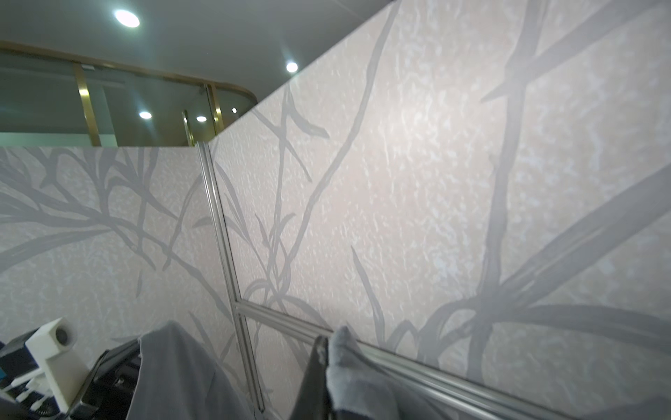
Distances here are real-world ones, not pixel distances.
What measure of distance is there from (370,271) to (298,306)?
277 mm

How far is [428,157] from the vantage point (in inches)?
13.85

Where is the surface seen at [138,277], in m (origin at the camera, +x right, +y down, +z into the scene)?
(-0.550, 0.179, 0.690)

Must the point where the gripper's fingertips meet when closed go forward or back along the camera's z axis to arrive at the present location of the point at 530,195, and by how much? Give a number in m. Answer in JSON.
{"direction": "forward", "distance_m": 0.188}

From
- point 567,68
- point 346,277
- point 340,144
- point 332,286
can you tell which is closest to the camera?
point 567,68

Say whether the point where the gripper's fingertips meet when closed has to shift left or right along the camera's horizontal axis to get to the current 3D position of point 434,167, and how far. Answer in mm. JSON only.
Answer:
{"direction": "right", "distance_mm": 161}

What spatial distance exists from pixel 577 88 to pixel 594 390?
1.049 ft

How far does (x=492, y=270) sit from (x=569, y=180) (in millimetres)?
131

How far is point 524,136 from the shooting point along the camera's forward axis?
0.906 feet

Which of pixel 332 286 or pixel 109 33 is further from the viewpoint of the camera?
pixel 109 33

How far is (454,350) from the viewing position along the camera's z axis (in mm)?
380

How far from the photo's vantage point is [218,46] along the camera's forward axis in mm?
2056

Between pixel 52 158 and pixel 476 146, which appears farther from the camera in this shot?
pixel 52 158

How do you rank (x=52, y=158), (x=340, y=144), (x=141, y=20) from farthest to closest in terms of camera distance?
(x=141, y=20) > (x=52, y=158) > (x=340, y=144)

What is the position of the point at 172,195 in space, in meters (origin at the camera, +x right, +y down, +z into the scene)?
(-0.501, -0.050, 0.766)

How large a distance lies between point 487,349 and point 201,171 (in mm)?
893

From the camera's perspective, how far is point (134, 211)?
0.695m

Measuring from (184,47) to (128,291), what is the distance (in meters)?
2.079

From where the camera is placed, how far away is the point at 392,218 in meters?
0.412

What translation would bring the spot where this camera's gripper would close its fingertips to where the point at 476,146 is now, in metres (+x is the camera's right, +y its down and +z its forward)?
(0.198, -0.130, 0.215)

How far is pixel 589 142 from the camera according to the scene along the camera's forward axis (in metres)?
0.244

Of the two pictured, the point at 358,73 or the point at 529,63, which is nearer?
the point at 529,63

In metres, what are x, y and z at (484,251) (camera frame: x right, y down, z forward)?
(0.219, 0.051, 0.326)

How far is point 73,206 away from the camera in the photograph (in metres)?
0.607

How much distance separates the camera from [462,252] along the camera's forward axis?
347 millimetres

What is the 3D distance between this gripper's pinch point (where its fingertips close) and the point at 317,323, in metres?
0.557

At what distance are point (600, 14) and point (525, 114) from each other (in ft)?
0.294
